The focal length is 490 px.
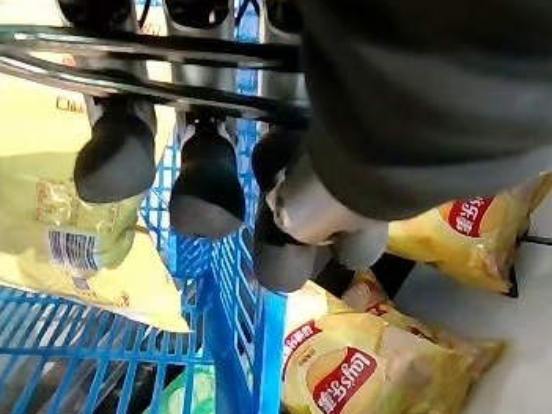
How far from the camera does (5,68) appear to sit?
4.36 inches

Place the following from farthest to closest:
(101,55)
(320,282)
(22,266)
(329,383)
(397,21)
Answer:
(320,282) → (329,383) → (22,266) → (101,55) → (397,21)

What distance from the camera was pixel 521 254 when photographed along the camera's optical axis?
696mm

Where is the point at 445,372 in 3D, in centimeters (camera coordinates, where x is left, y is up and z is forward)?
(-18.0, -17.9, 54.2)

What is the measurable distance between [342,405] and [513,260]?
0.310 meters

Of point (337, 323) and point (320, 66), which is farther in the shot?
point (337, 323)

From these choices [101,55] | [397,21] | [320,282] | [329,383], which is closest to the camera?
[397,21]

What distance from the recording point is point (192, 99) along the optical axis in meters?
0.124

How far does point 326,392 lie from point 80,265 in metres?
0.364

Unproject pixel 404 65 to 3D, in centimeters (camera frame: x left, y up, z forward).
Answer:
(-1.4, 1.6, 5.9)

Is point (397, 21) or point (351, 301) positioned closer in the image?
point (397, 21)

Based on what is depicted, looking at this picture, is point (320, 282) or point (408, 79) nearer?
point (408, 79)

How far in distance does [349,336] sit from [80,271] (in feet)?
1.296

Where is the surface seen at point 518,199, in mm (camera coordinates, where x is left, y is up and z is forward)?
(-300, 7, 667)

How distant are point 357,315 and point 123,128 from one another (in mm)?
514

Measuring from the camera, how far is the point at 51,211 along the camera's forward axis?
0.234 metres

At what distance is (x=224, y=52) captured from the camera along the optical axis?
0.113 metres

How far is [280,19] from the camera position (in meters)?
0.115

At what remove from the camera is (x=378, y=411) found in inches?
19.89

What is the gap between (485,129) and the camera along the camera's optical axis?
0.205ft

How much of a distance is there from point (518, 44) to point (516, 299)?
67.5 centimetres

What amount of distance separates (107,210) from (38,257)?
4.9 cm

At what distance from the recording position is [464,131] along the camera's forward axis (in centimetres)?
6.4
